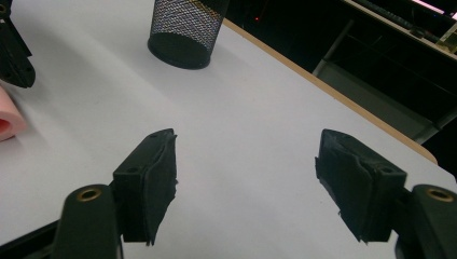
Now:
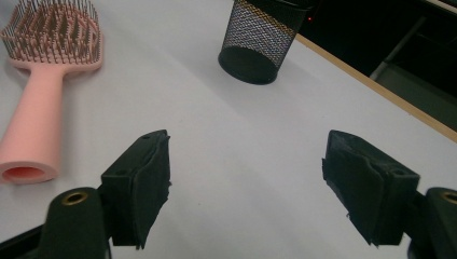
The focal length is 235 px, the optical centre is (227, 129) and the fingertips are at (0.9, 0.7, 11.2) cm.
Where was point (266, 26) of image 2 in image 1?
[195, 12]
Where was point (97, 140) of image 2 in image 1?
out of view
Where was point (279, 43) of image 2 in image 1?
[209, 29]
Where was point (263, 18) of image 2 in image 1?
[191, 4]
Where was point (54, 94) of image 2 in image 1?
out of view
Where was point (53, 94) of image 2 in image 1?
out of view
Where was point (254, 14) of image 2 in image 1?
[182, 1]
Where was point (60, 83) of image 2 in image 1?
out of view
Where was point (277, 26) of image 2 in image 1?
[205, 12]
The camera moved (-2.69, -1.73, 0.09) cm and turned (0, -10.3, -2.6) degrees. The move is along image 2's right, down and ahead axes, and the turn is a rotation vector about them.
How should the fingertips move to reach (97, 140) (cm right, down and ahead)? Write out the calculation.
Same point in image 1: out of view, so can't triangulate
Estimated depth ≈ 17.7 cm
Right of the camera = (x - centre x) · depth / focal length = (97 - 227) · 17.7 / 235 = -9.8 cm
Down from the camera = (y - centre y) · depth / focal length = (140 - 129) · 17.7 / 235 = 0.8 cm
From the fingertips = (right, down, depth) - fingertips = (-9.8, 0.8, 17.7) - (0.9, 0.7, 11.2) = (-10.7, 0.1, 6.5) cm
Is that point where the fingertips would close? no
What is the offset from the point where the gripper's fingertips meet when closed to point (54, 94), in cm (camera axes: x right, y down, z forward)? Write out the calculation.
Same point in image 1: out of view, so can't triangulate
Estimated depth ≈ 16.9 cm
Right of the camera ≈ -12.6 cm
Down from the camera ≈ -2.5 cm
From the fingertips = (right, down, depth) - fingertips = (-12.6, -2.5, 16.9) - (0.9, 0.7, 11.2) = (-13.5, -3.2, 5.7) cm
Is that point where the fingertips would close? no
